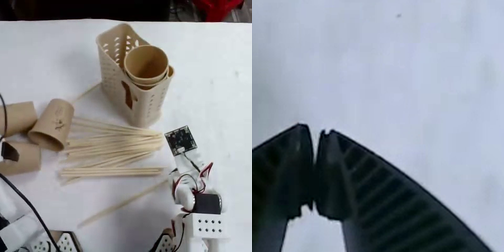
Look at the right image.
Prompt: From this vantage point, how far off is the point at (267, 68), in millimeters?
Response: 166mm

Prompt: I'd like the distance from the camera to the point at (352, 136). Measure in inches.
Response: 6.9in

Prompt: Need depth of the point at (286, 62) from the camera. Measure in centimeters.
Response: 16.8cm

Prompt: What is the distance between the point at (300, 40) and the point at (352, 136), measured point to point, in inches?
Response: 1.3in

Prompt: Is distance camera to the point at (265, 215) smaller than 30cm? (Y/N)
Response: Y

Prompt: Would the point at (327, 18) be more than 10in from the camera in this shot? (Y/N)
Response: N

